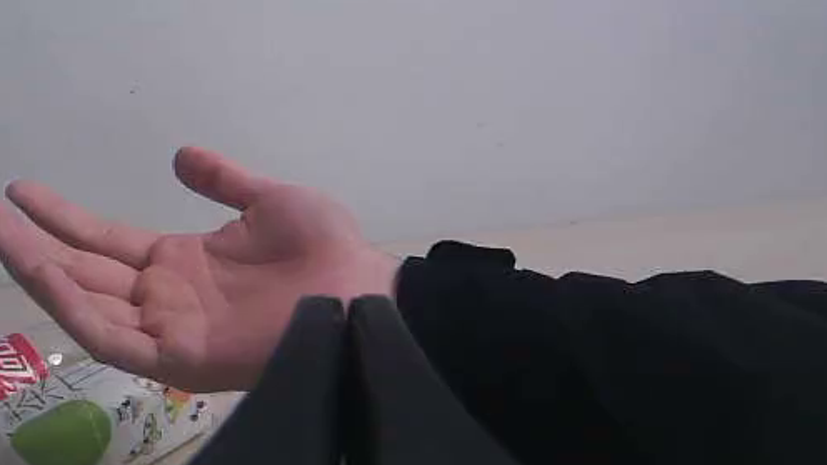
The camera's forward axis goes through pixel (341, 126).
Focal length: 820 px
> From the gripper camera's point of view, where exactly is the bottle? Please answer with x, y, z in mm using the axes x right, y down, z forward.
(-169, 156, 419)
